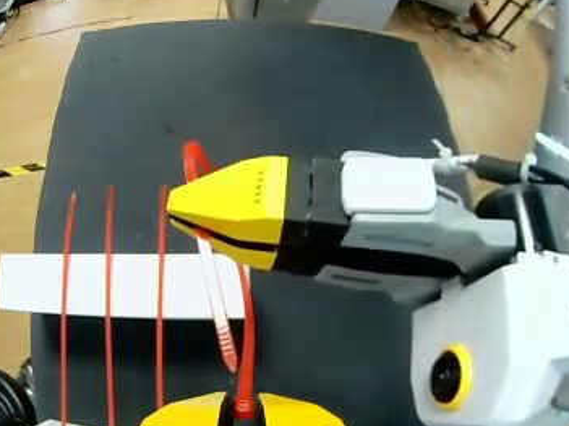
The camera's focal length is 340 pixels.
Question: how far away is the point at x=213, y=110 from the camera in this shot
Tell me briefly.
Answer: It's about 500 mm away.

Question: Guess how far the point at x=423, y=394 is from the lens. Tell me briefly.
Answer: Depth: 130 mm.

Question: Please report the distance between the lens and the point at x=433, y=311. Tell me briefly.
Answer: I'd say 145 mm.

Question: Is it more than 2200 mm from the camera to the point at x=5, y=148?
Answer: Nope.

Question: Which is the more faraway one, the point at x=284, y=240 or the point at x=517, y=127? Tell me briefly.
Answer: Looks like the point at x=517, y=127.

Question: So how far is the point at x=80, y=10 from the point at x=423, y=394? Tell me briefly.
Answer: That's roughly 2284 mm.

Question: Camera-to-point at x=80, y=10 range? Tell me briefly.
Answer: The camera is 1520 mm from the point at x=80, y=10.

